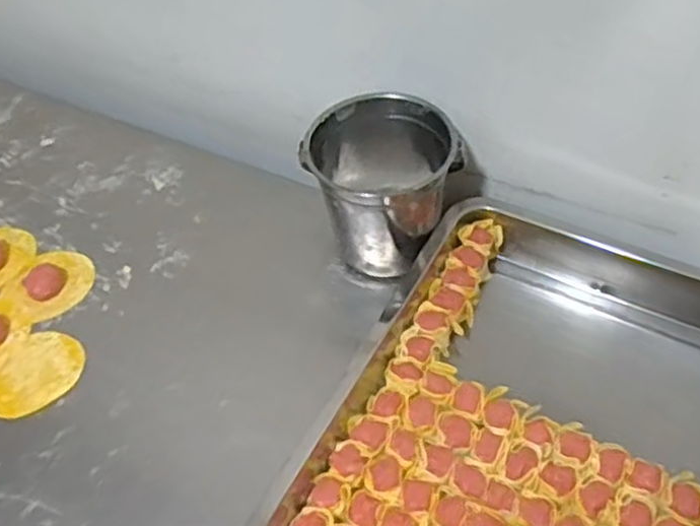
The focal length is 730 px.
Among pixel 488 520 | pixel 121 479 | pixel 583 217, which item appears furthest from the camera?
pixel 583 217

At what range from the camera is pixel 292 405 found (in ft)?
2.140

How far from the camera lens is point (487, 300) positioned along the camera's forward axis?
2.269 feet

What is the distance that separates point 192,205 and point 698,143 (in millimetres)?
509

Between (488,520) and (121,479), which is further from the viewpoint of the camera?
(121,479)

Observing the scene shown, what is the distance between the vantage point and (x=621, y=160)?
0.647m

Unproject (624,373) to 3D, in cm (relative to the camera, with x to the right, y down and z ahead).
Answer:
(25.0, 10.0, 65.6)

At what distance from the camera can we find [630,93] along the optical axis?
2.020ft

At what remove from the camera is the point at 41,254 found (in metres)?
0.769

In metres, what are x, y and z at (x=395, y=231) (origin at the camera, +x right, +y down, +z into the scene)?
(0.043, -0.030, 0.678)

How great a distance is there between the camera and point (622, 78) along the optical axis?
2.016ft

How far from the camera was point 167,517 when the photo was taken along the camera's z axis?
0.603m

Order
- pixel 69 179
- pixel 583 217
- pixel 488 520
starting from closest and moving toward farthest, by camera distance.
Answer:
pixel 488 520
pixel 583 217
pixel 69 179

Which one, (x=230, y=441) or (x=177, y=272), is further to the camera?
(x=177, y=272)

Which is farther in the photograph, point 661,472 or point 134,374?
point 134,374

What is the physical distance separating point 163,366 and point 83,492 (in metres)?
0.122

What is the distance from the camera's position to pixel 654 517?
1.710 feet

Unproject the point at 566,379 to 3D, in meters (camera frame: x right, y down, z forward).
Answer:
(0.199, 0.106, 0.667)

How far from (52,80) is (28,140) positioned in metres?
0.119

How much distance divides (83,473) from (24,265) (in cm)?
24.4

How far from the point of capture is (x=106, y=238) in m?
0.780

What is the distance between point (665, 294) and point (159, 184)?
0.549 m

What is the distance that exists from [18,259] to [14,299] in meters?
0.049
